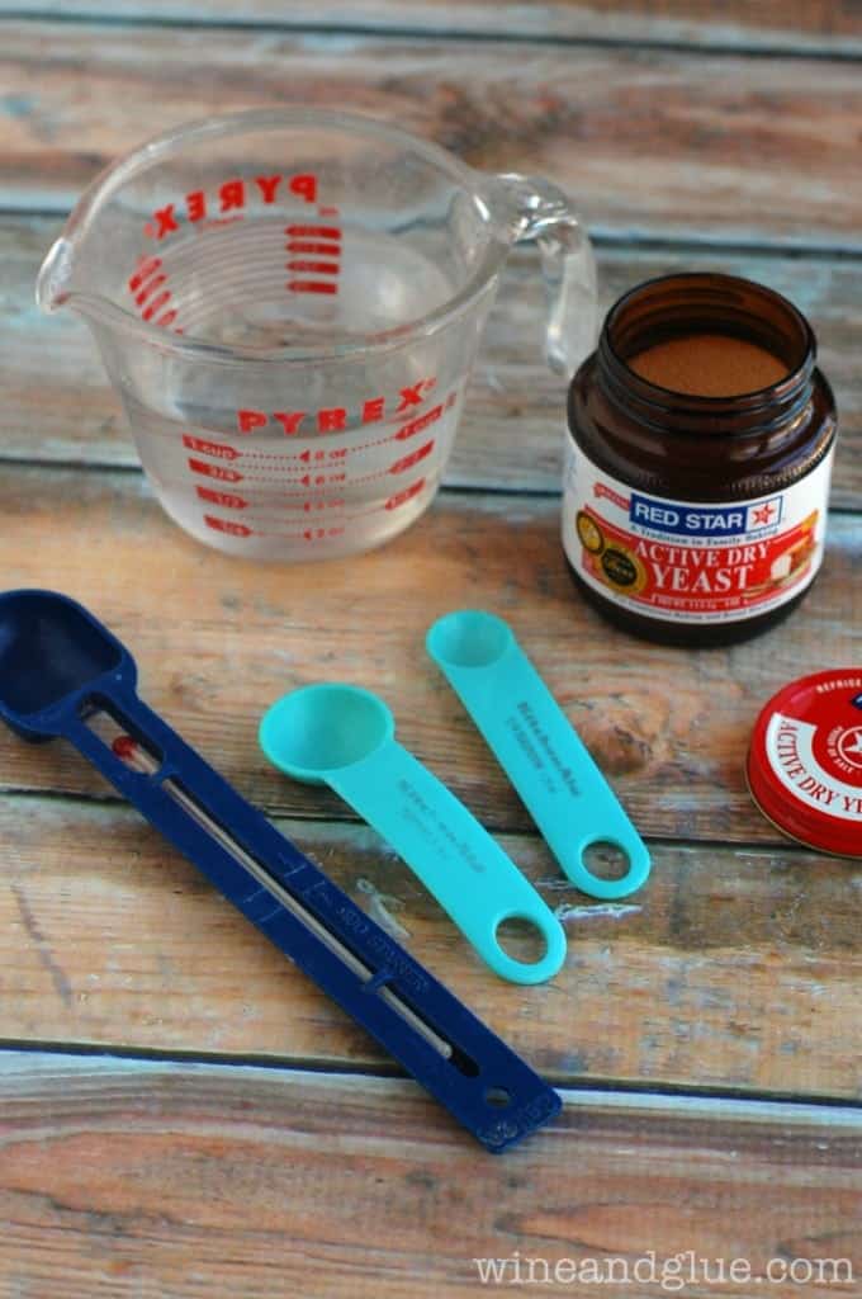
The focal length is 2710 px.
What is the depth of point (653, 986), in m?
0.576
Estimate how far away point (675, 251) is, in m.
0.743
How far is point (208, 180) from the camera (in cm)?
67.6
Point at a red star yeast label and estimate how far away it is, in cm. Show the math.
Location: (692, 544)
Edge pixels: (562, 537), (822, 554)
Apparent size = sqrt((822 - 562)^2 + (554 - 537)^2) = 261 px
Real size: about 5.9 cm
Distance = focal length * real size / apparent size = 2710 * 5.9 / 261 = 61.3 cm
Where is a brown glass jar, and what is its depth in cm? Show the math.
Location: (697, 462)
Edge pixels: (685, 643), (713, 274)
Apparent size = sqrt((713 - 685)^2 + (643 - 274)^2) = 370 px
Real size: about 8.4 cm
Distance = focal length * real size / apparent size = 2710 * 8.4 / 370 = 61.5 cm
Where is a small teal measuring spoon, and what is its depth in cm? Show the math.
Location: (412, 816)
Edge pixels: (289, 694), (557, 969)
Apparent size = sqrt((557 - 289)^2 + (969 - 694)^2) = 384 px
Real size: about 8.4 cm
Distance = focal length * real size / apparent size = 2710 * 8.4 / 384 = 59.3 cm
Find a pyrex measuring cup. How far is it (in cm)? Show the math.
Location: (303, 316)
Edge pixels: (104, 359), (591, 254)
Apparent size = sqrt((591 - 104)^2 + (359 - 254)^2) = 498 px
Real size: about 12.0 cm
Distance = focal length * real size / apparent size = 2710 * 12.0 / 498 = 65.3 cm
